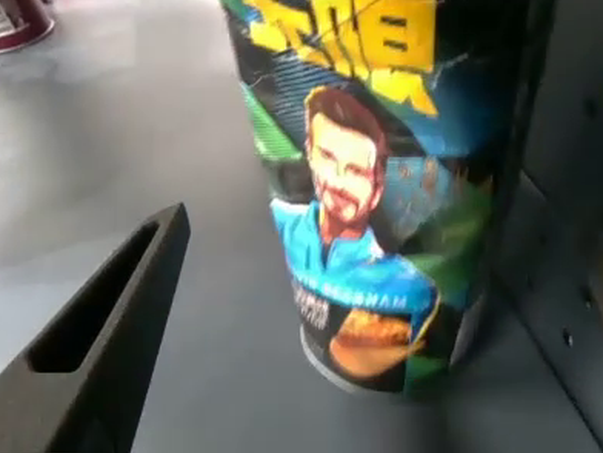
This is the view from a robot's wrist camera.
Tell me how far into the scene the point at (253,288) sits, measured from the camera. Answer in m.
Answer: 0.219 m
From the camera, how far is the point at (339,40) (m)?
Answer: 0.087 m
Verify: the point at (389,156) has smaller depth from the camera than the point at (343,261).
Answer: Yes
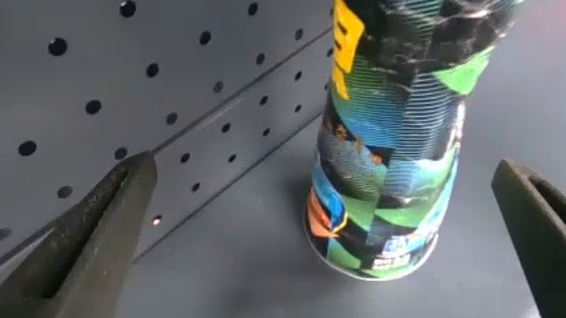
Tell me how far into the scene the point at (101,143) sits, measured from the camera. Answer in m.
Answer: 0.162 m
From the camera, how far is the point at (448,249) (m)?
Answer: 0.219 m
Verify: the point at (326,162) has smaller depth from the camera than the point at (269,136).
Answer: Yes
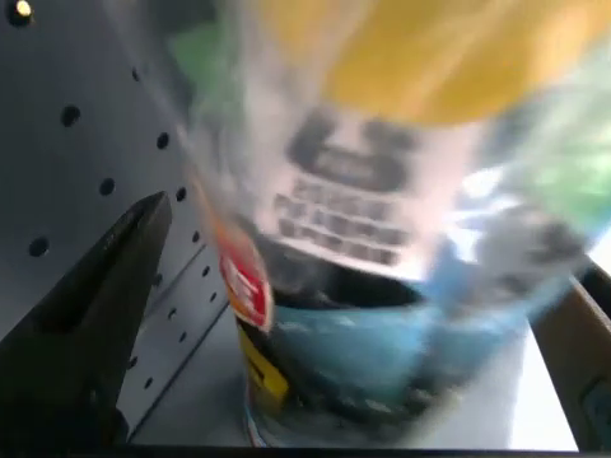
Tell me how far into the scene the point at (63,19) sits, measured from the camera. Answer in m.
Answer: 0.091 m
From the camera, how far is the point at (49,281) (m)?
Answer: 0.112 m
Verify: the point at (116,302) has smaller depth from the camera than the point at (131,78).
Answer: Yes
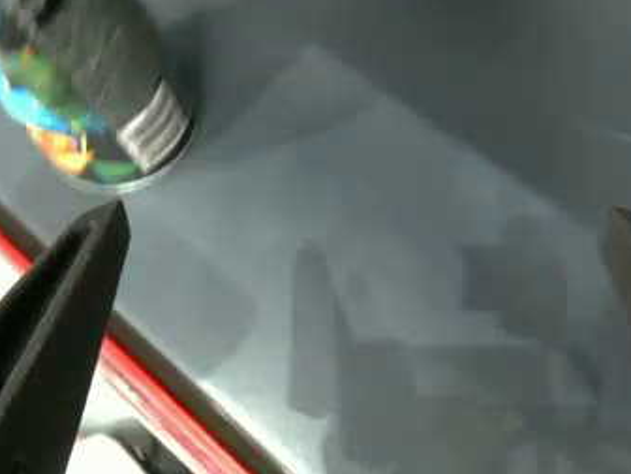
Tell me how far into the scene the point at (613,40) sits, measured from the camera. Answer in m.
Answer: 0.275 m
From the camera, how far is the point at (554,149) (m)?
Answer: 0.260 m
